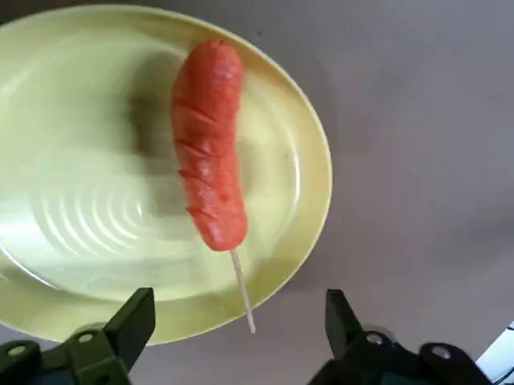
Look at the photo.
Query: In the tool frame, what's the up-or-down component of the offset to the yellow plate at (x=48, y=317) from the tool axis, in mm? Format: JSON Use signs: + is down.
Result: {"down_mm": 17}
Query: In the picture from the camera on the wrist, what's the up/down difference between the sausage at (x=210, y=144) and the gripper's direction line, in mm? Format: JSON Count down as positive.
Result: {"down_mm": -75}
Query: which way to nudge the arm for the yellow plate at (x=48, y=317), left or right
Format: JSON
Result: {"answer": "left"}
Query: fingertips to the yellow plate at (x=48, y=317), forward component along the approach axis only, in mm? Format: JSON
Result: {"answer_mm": 10}
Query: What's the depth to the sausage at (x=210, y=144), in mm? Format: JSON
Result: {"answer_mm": 122}
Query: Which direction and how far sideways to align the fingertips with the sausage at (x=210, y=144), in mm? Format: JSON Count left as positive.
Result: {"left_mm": 10}
